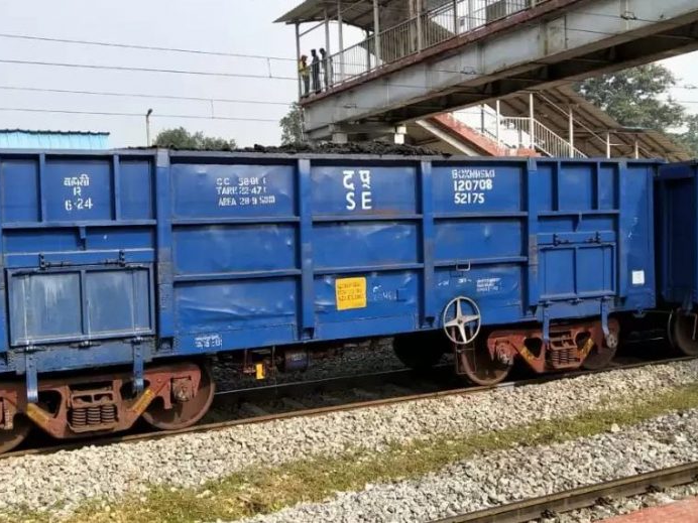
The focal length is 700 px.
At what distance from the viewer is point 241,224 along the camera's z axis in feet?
25.0

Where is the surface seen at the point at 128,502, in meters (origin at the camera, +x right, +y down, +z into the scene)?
(-1.83, 2.01, 5.75)

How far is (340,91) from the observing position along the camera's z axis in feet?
79.5

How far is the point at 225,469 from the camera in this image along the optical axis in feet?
21.3

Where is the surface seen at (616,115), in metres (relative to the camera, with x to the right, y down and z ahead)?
(20.60, -11.27, 54.92)

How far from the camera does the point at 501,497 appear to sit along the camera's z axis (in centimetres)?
579

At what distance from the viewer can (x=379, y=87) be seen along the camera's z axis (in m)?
22.4

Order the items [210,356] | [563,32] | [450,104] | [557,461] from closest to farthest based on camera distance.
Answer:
[557,461] < [210,356] < [563,32] < [450,104]

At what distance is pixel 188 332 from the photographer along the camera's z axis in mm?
7393

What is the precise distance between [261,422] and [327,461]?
4.30ft

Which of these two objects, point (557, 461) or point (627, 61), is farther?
point (627, 61)

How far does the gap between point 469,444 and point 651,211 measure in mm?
5296

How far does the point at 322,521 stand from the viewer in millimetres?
5305

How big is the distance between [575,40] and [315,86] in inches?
475

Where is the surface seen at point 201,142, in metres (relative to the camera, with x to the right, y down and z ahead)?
(-14.34, -11.53, 67.31)

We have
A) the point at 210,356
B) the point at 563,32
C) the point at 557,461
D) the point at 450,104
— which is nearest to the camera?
the point at 557,461

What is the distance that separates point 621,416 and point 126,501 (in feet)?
18.0

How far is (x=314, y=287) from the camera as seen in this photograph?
26.2ft

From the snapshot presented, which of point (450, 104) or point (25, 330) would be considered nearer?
point (25, 330)

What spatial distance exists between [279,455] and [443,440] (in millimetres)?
1737

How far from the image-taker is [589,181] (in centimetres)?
990

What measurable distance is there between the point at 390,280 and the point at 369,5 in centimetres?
1718
